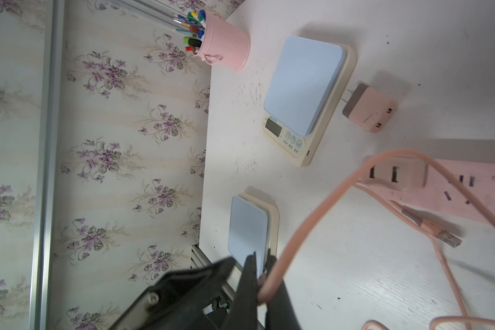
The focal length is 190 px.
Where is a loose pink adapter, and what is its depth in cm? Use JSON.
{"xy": [371, 108], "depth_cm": 22.4}
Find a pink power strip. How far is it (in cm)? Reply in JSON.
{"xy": [476, 191], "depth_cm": 15.6}
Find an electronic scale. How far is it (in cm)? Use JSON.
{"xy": [304, 85], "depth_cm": 29.7}
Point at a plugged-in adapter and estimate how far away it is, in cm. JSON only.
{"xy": [401, 173], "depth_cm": 15.9}
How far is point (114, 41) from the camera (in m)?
0.558
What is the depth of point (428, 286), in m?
0.197
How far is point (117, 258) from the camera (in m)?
0.596
